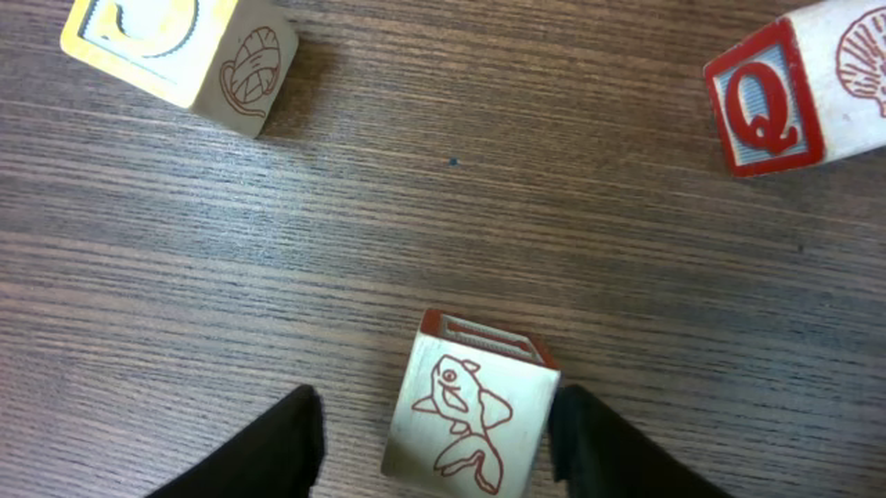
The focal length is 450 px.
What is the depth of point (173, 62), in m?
0.091
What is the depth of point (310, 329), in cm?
12.3
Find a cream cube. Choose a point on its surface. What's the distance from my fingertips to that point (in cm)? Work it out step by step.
Where the fingertips would meet: at (438, 409), depth: about 9.5 cm
Cream cube: at (481, 381), depth: about 9.1 cm
Forward = object depth - fingertip depth = 9.1 - 9.5 = -0.4 cm
Right of the fingertips: about 0.9 cm
Down from the fingertips: about -0.7 cm
Total distance = sqrt(forward^2 + right^2 + down^2) = sqrt((-0.4)^2 + 0.9^2 + (-0.7)^2) = 1.2 cm
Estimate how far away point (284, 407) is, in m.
0.080
